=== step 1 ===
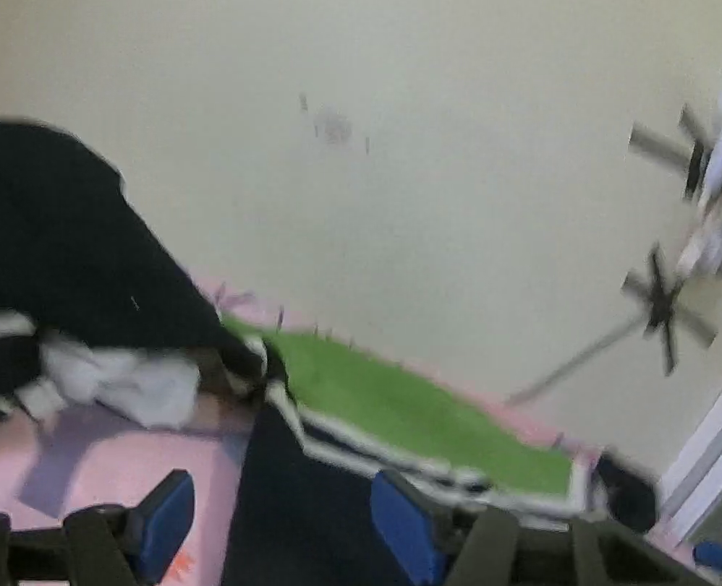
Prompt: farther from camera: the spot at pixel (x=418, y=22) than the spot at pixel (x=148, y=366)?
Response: yes

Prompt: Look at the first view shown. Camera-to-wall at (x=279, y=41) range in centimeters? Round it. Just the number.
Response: 51

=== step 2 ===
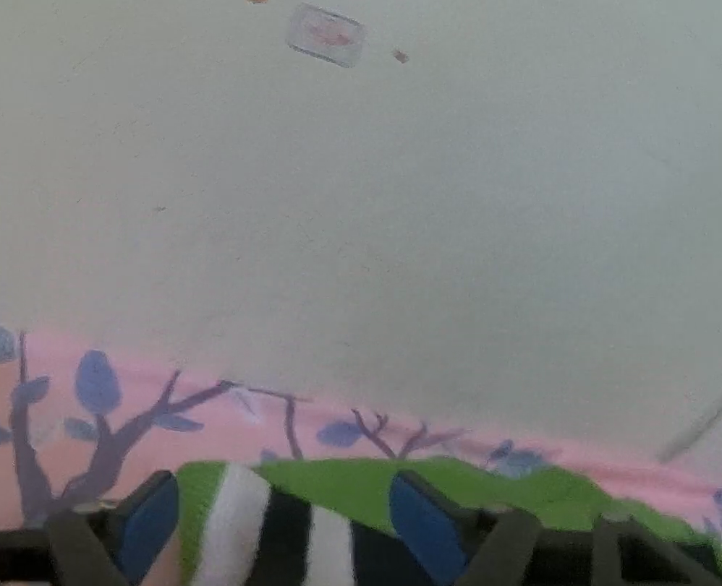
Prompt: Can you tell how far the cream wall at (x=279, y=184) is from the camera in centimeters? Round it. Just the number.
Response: 30

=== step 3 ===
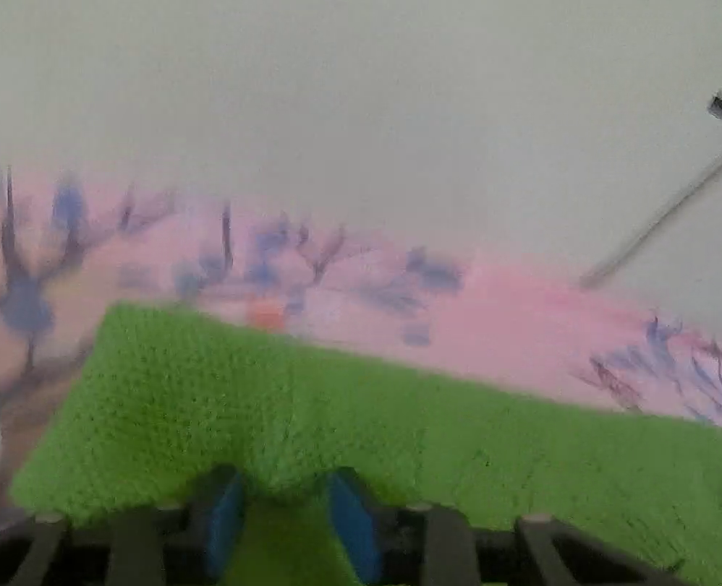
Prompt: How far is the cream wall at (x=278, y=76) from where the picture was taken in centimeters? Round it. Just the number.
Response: 37

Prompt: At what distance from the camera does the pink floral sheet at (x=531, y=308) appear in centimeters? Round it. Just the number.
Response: 47

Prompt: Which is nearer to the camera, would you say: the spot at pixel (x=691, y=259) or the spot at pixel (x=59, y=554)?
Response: spot at pixel (x=59, y=554)

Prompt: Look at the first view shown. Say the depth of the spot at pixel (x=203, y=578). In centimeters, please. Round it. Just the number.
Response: 20

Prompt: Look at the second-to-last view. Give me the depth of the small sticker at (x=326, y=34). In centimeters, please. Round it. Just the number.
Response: 27

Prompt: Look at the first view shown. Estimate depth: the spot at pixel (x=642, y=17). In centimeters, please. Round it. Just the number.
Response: 55

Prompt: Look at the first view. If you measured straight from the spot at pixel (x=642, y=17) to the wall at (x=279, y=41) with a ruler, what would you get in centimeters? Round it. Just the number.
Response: 45

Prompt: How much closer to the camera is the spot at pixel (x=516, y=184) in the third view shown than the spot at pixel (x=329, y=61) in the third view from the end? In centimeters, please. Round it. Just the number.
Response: 8

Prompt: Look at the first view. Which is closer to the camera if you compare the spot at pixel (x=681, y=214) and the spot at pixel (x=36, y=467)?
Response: spot at pixel (x=36, y=467)

